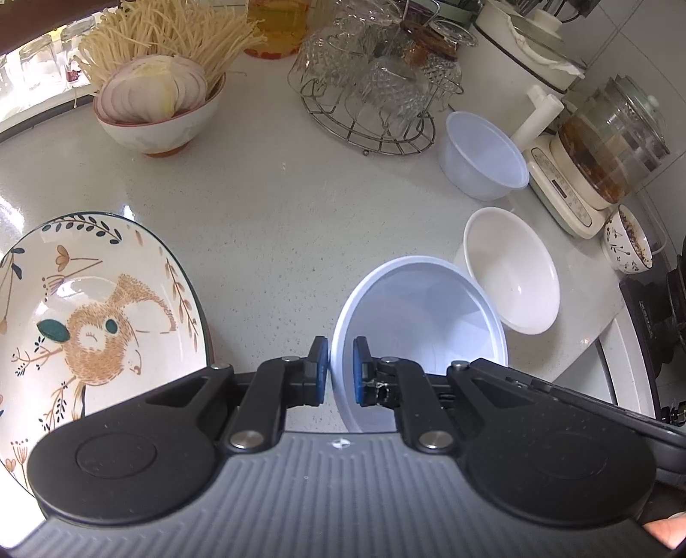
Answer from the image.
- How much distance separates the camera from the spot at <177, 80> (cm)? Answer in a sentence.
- The distance between the lens and the spot at <177, 80> is 16.9 centimeters.
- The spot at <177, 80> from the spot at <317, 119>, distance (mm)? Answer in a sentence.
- A string stretched from the spot at <177, 80> to the spot at <317, 119> would measure 165 millimeters.
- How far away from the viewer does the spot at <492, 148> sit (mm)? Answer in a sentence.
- Seen from the camera, the spot at <492, 148> lies at a depth of 354 millimeters.
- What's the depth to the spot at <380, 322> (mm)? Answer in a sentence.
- From the lens, the spot at <380, 322> is about 181 millimeters away.
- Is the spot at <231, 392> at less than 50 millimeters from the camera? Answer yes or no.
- No.
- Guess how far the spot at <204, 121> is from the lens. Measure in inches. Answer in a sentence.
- In this image, the depth of the spot at <204, 121> is roughly 8.6 inches.
